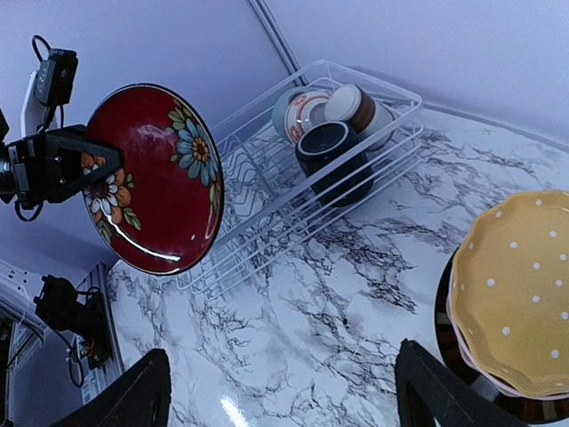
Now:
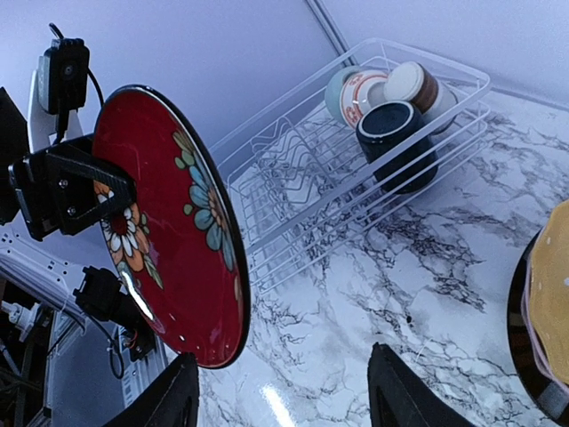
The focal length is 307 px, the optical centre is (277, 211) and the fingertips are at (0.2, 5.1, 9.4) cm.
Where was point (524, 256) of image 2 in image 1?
[450, 261]
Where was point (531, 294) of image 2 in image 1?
[453, 295]
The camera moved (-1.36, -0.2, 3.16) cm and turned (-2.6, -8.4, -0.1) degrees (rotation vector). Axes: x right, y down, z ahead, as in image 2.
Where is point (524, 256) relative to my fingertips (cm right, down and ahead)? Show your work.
Match in image 1: (450, 261)
Lens distortion: too large to triangulate
Depth ≈ 22.3 cm
Right of the camera ≈ 23.4 cm
Down from the camera ≈ 4.3 cm
Offset = (right, down, depth) - fingertips = (23.4, 4.3, 22.3) - (0.2, 5.1, 9.4) = (23.2, -0.8, 12.9) cm
Between the fingers? no
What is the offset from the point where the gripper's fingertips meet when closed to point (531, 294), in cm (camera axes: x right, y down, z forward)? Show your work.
Match in image 1: (453, 295)
Lens distortion: too large to triangulate
Depth ≈ 17.5 cm
Right of the camera ≈ 19.7 cm
Down from the camera ≈ 6.5 cm
Offset = (right, down, depth) - fingertips = (19.7, 6.5, 17.5) - (0.2, 5.1, 9.4) = (19.5, 1.4, 8.1) cm
Between the fingers? no
